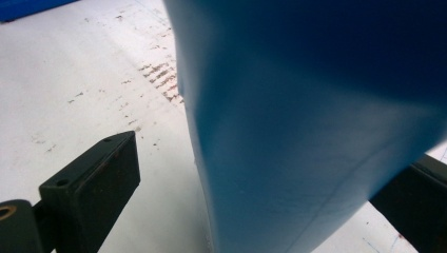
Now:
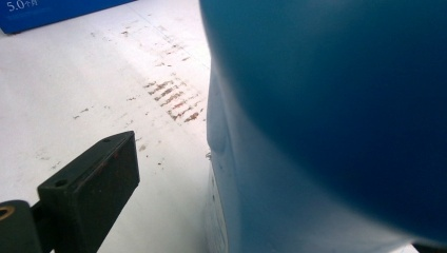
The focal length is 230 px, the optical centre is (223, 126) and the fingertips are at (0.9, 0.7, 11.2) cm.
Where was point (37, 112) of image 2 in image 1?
[32, 97]
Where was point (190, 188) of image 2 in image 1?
[186, 167]
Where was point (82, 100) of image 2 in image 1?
[77, 85]
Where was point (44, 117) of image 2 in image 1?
[39, 102]
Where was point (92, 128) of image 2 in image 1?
[87, 111]
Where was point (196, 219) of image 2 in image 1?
[192, 201]
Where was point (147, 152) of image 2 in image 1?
[142, 133]
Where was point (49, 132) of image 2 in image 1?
[44, 116]
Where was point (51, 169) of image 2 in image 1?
[46, 152]
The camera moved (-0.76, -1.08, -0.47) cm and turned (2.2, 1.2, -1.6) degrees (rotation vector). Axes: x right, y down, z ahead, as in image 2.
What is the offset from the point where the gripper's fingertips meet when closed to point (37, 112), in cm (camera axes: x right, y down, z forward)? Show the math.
Match in image 1: (32, 97)
Lens distortion: small
With the camera's turn undone = (32, 97) rotated by (-2.2, -1.2, 1.6) degrees = (25, 100)
Parallax in x = 25 − 37 = -12 px
Pixels from centre = 25 − 223 = -198 px
Depth = (focal length × move right − pixels from centre × move ahead) ÷ parallax = (230 × (-0.76) − (-198) × (-0.47)) ÷ (-12) = (-174.8 − 93.06) ÷ (-12) = -267.86 ÷ (-12) = 22.3 cm
Right of the camera ≈ -18.2 cm
Down from the camera ≈ -1.4 cm
From the fingertips = (right, down, depth) − fingertips = (-18.2, -1.4, 22.3) − (0.9, 0.7, 11.2) = (-19.1, -2.1, 11.1) cm
Between the fingers? no
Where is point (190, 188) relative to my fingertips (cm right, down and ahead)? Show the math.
Match in image 1: (186, 167)
Lens distortion: small
With the camera's turn undone = (186, 167) rotated by (-2.2, -1.2, 1.6) degrees = (179, 175)
Parallax in y = 175 − 188 = -13 px
Pixels from centre = 175 − 126 = 49 px
Depth = (focal length × move down − pixels from centre × move ahead) ÷ parallax = (230 × (-1.08) − 49 × (-0.47)) ÷ (-13) = (-248.4 − (-23.03)) ÷ (-13) = -225.37 ÷ (-13) = 17.3 cm
Right of the camera = (x − centre x) × depth ÷ focal length = (190 − 223) × 17.3 ÷ 230 = -2.5 cm
Down from the camera = (y − centre y) × depth ÷ focal length = (188 − 126) × 17.3 ÷ 230 = 4.7 cm
From the fingertips = (right, down, depth) − fingertips = (-2.5, 4.7, 17.3) − (0.9, 0.7, 11.2) = (-3.4, 4.0, 6.1) cm
Between the fingers? no
